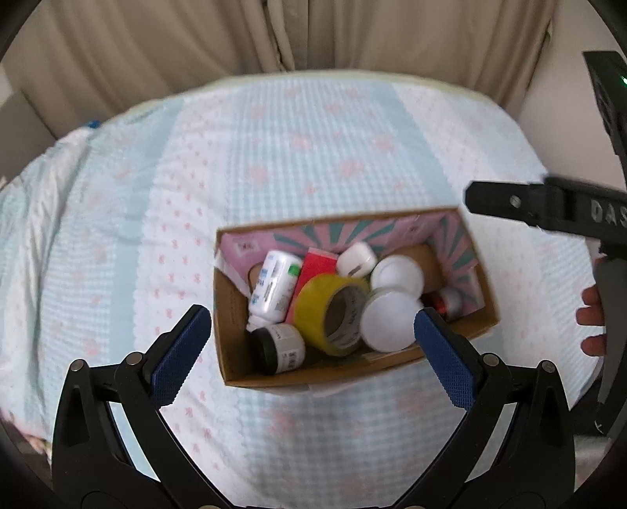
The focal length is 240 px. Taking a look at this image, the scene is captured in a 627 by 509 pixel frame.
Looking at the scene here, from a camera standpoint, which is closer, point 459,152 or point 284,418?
point 284,418

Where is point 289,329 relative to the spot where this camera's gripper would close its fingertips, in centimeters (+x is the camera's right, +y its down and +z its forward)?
(-2.5, 5.7, 11.3)

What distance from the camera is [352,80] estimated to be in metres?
0.563

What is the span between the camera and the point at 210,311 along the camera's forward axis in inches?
12.03

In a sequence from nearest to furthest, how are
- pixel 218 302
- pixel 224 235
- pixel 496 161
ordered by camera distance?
pixel 218 302 → pixel 224 235 → pixel 496 161

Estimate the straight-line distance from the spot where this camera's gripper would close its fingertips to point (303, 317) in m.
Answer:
0.125

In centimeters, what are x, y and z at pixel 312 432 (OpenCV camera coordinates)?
(-0.2, 24.1, 23.7)

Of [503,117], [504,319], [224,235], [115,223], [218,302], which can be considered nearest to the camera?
[218,302]

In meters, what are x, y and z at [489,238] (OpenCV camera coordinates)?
(0.323, -0.007, 0.362)

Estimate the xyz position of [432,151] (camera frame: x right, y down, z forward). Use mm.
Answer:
(253, -192, 450)

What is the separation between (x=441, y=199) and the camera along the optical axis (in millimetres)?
395

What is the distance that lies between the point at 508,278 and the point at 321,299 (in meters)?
0.351

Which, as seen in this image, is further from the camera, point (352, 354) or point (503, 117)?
point (503, 117)

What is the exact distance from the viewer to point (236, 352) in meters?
0.227

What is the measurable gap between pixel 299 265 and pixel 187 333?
0.712 ft

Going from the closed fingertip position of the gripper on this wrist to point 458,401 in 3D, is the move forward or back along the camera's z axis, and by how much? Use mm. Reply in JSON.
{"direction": "back", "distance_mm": 68}

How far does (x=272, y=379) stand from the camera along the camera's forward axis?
0.202 meters

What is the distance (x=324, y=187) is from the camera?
40.0cm

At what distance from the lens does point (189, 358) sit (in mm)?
84

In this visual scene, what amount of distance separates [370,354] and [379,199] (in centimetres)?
25.0

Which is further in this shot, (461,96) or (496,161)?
(461,96)

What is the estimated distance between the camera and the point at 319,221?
0.885 ft

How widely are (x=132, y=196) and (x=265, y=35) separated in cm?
55.4

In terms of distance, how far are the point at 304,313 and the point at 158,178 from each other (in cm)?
39.9

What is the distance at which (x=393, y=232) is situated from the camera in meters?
0.297

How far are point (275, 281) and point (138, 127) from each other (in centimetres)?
61.6

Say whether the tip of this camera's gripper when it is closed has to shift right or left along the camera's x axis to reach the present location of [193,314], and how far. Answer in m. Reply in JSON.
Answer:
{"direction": "left", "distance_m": 0.053}
